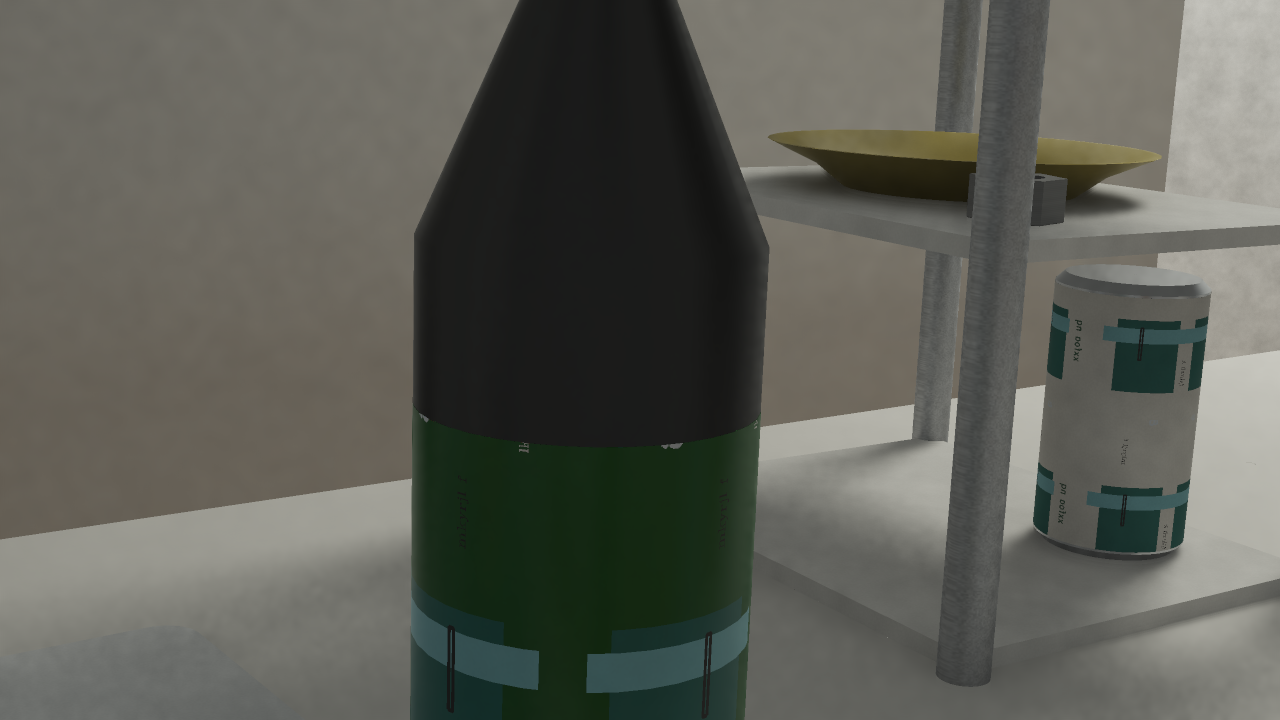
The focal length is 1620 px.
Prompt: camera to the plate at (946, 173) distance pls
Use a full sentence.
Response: The plate at (946, 173) lies at roughly 66.6cm from the camera.

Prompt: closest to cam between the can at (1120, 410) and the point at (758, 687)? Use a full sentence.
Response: Depth-wise, of the can at (1120, 410) and the point at (758, 687), the nearer is the point at (758, 687).

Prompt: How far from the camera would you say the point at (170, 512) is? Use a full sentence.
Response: The point at (170, 512) is at a depth of 98.9cm.

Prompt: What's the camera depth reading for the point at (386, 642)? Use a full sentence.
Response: The camera is separated from the point at (386, 642) by 61.1cm.

